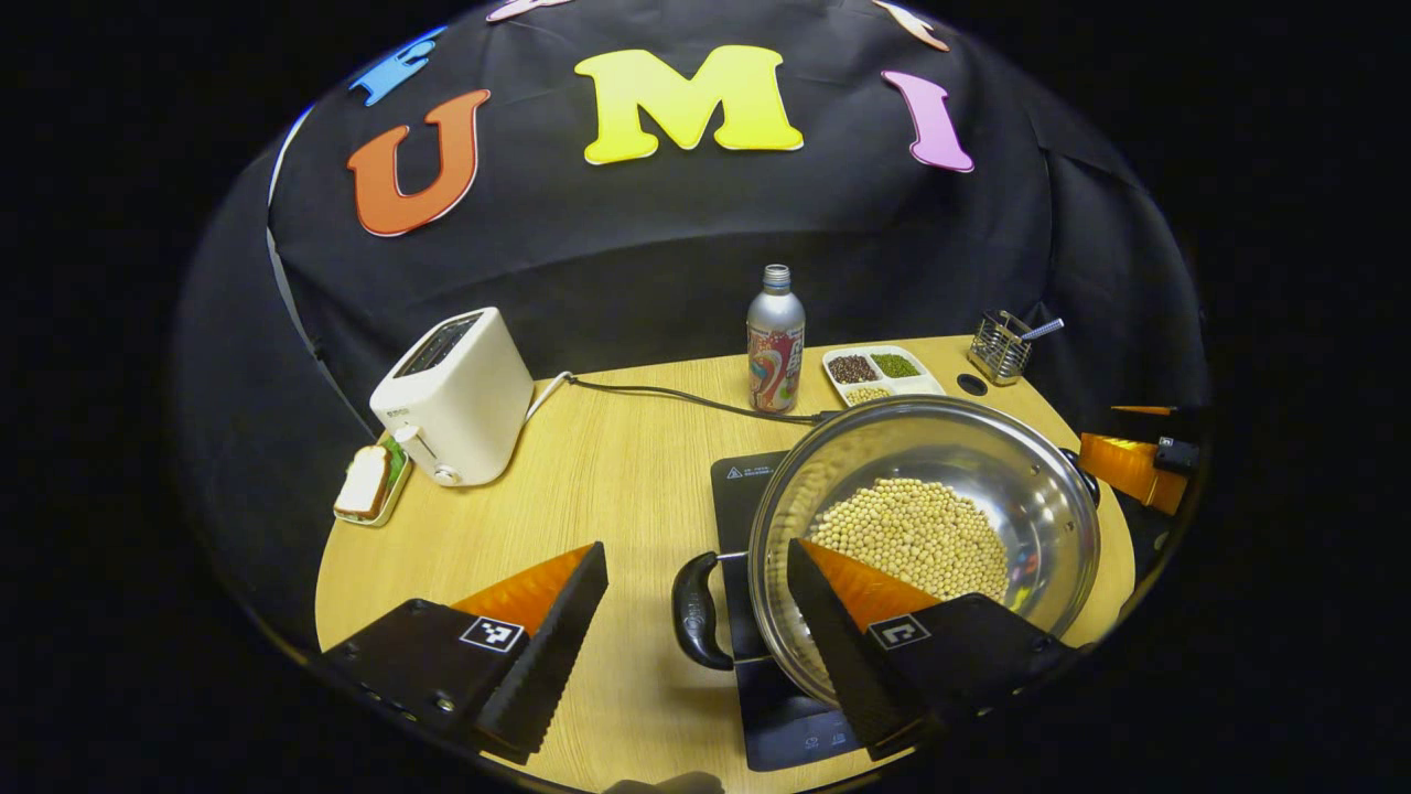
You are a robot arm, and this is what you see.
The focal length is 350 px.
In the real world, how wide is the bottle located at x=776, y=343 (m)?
0.06 metres or so.
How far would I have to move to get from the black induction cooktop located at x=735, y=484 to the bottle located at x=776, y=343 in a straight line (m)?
It comes to 0.16 metres.
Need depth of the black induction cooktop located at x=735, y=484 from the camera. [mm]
The camera is 288 millimetres from the black induction cooktop located at x=735, y=484.
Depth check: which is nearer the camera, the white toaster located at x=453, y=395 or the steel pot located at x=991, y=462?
That's the steel pot.
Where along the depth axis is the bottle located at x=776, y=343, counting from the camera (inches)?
It's about 14 inches away.
